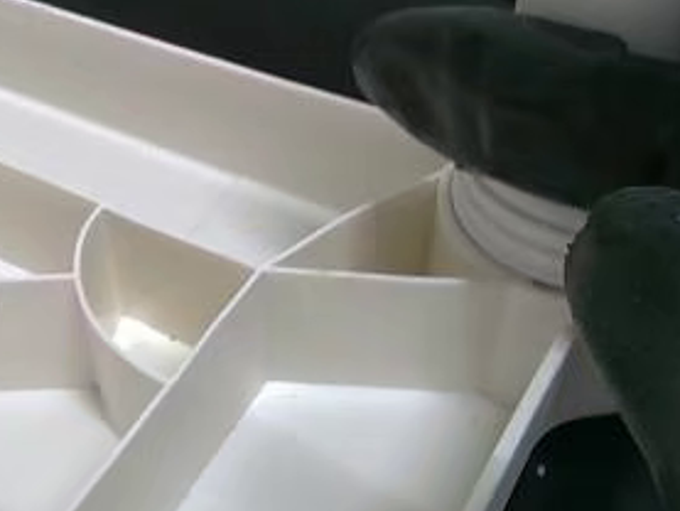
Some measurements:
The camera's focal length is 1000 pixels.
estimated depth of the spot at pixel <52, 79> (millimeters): 225
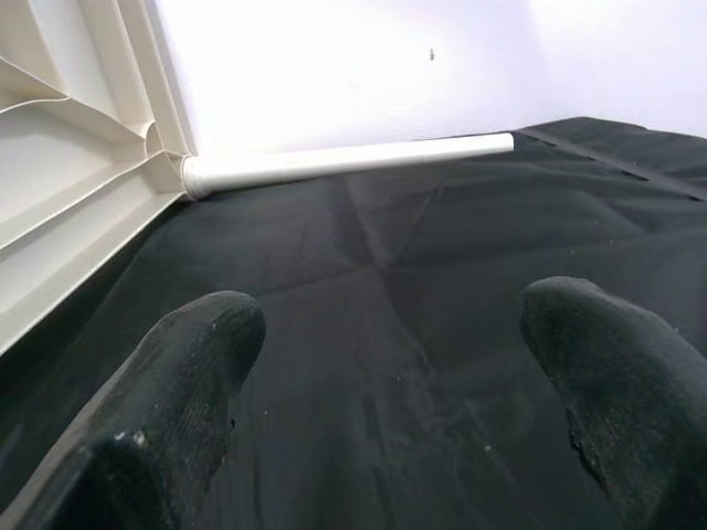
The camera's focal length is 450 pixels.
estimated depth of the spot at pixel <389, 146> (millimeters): 530
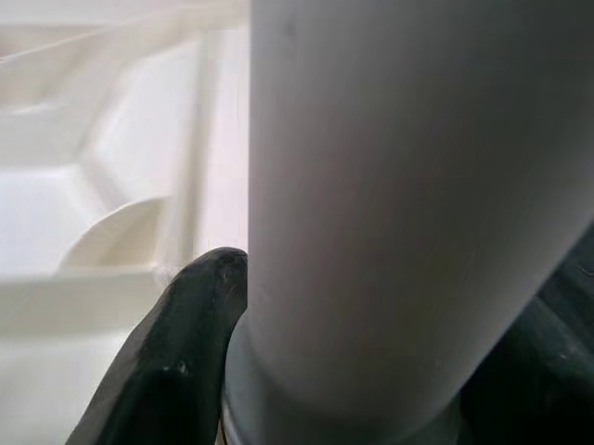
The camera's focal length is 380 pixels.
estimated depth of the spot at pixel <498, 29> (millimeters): 40
